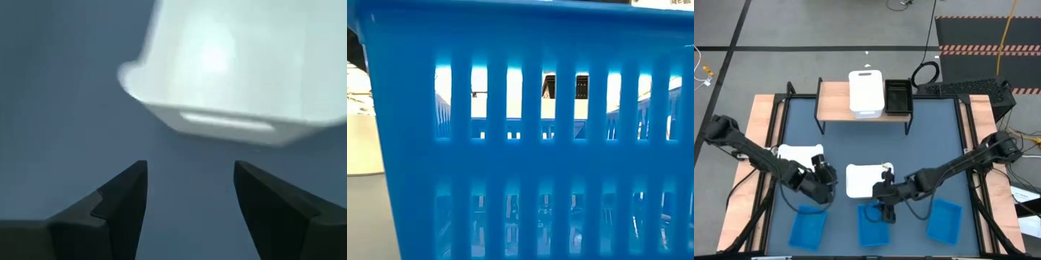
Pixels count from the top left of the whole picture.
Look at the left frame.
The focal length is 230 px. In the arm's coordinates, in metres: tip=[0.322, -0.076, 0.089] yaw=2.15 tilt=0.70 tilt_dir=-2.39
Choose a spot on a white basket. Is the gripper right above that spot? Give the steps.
White basket: at (253, 65)
Where the gripper would land: (197, 190)
Gap right in the picture ≈ 0.060 m
Gap up in the picture ≈ 0.117 m
Picture right, in the arm's axes = (cos(yaw), sin(yaw)) = (cos(2.15), sin(2.15)) = (-0.547, 0.837)
Picture up, in the arm's axes = (-sin(yaw), cos(yaw)) = (-0.837, -0.547)
Move = gap right × picture right + gap up × picture up = 0.060 × (-0.547, 0.837) + 0.117 × (-0.837, -0.547) = (-0.131, -0.014) m
New position = tip + move = (0.322, -0.076) + (-0.131, -0.014) = (0.191, -0.090) m
Distance to move = √((-0.131)² + (-0.014)²) = 0.132 m
Lined up (within 0.02 m)? 0.132 ≥ 0.02, so no
